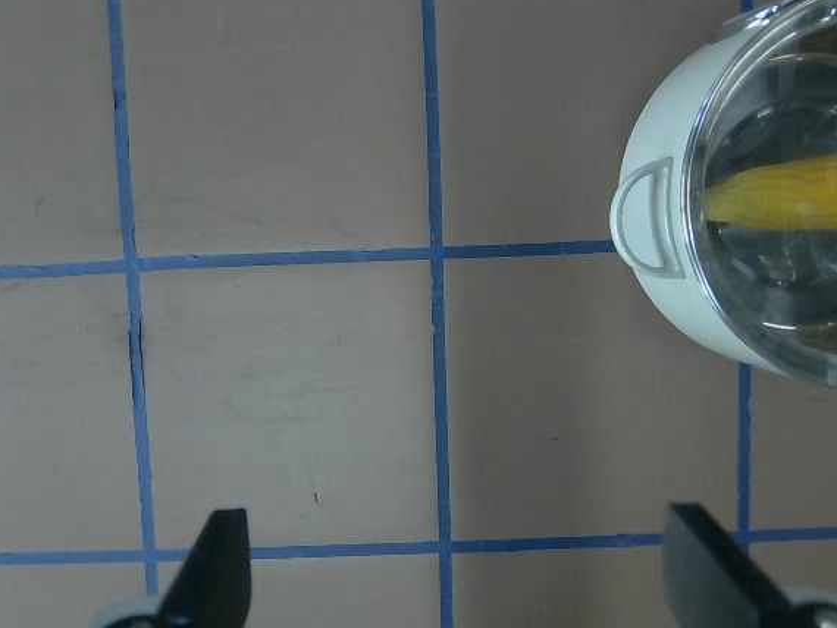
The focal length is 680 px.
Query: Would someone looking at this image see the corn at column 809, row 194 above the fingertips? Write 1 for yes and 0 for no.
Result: 1.
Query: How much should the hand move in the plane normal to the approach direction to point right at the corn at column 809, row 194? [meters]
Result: Right 0.252 m; up 0.082 m.
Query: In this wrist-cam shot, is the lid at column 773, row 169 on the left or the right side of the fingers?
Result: Right.
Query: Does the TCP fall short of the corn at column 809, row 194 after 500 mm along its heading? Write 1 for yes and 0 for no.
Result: 0
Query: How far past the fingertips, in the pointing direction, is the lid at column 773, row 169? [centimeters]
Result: 29.5 cm.
